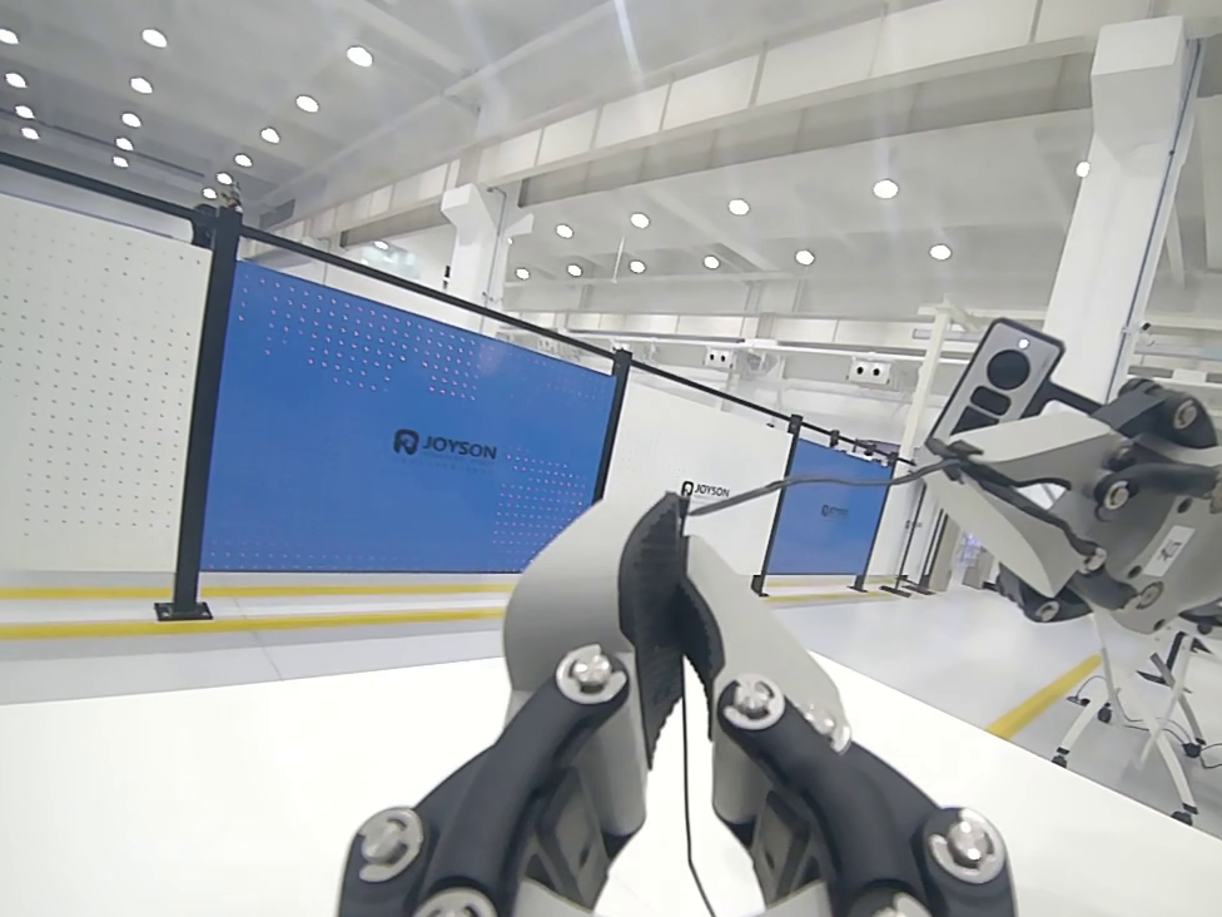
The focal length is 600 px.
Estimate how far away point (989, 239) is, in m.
5.63
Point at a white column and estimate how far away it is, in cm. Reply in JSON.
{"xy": [1146, 68], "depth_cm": 265.9}
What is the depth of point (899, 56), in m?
3.66
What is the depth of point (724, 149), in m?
5.27
